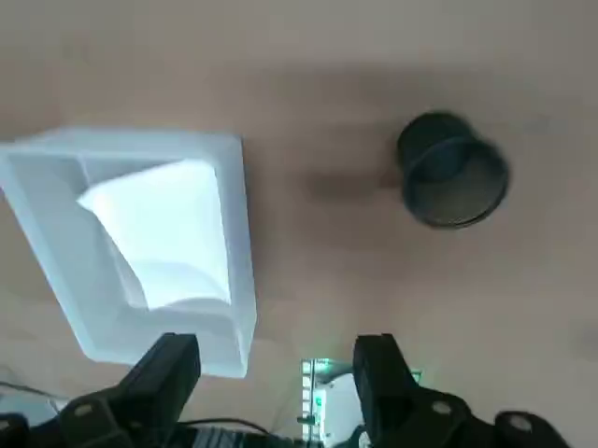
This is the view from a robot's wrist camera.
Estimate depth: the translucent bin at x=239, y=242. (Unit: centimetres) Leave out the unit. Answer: 42.9
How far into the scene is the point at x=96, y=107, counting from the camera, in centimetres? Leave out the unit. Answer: 42.5
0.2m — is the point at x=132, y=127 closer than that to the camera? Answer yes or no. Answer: no
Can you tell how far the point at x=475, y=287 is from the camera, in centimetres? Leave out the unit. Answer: 49.1
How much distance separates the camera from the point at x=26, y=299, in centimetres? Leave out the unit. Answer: 63.4
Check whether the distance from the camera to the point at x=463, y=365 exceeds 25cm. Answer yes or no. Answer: yes
